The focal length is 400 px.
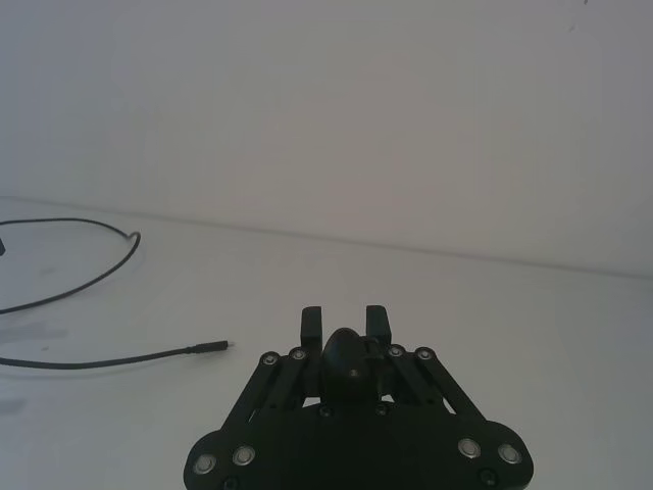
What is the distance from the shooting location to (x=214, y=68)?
534 mm

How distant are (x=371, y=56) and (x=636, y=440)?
44.3 centimetres

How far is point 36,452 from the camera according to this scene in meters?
0.265

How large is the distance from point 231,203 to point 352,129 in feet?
0.740

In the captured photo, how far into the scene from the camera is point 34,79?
61.0cm

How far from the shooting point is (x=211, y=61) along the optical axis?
53.0 cm

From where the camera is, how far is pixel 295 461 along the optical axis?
97 millimetres

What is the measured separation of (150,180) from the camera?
643mm

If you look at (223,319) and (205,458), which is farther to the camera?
(223,319)

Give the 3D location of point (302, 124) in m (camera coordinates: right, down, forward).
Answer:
(-0.035, -0.163, 0.539)

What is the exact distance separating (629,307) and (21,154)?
0.911 meters

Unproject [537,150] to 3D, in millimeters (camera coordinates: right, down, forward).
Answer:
(253, -115, 483)

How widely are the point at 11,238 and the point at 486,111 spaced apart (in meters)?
0.645

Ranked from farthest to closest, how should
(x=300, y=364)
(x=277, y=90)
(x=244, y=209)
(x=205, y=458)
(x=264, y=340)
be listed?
1. (x=244, y=209)
2. (x=277, y=90)
3. (x=264, y=340)
4. (x=300, y=364)
5. (x=205, y=458)

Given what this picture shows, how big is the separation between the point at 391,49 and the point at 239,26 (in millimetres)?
193

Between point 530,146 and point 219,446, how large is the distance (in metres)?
0.500

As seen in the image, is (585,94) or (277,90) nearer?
(585,94)

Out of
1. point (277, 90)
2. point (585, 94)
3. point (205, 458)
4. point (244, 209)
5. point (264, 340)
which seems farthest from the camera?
point (244, 209)

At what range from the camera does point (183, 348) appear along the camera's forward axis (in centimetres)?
35.7

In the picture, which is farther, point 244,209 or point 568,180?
point 244,209

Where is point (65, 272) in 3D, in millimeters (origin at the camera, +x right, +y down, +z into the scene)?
(-314, 32, 475)

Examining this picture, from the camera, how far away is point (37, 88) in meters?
0.616

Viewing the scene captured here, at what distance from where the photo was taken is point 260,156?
578 millimetres
